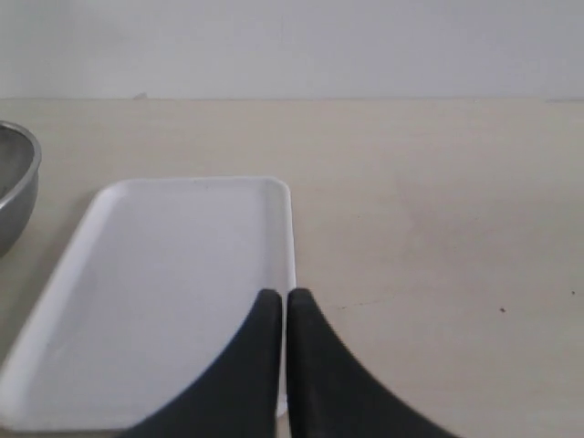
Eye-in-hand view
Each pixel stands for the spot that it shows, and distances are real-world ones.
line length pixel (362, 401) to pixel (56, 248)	16 inches
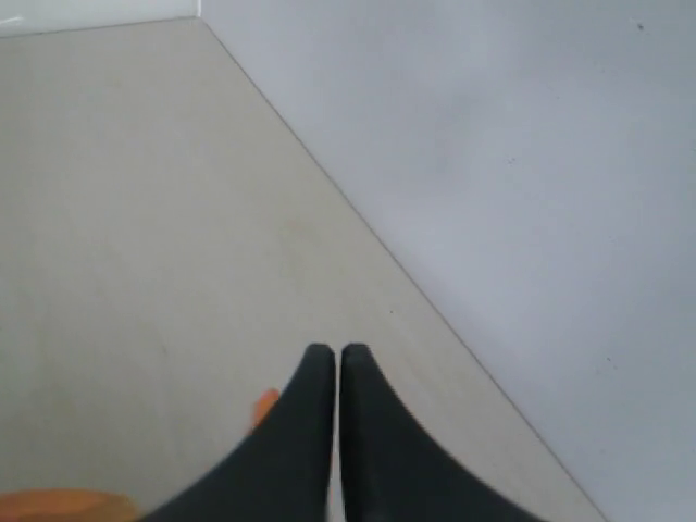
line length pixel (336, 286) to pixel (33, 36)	19 inches
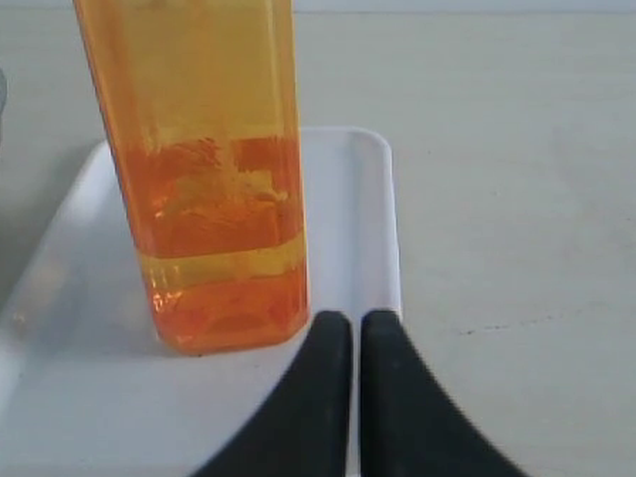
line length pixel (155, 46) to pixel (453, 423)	8 inches
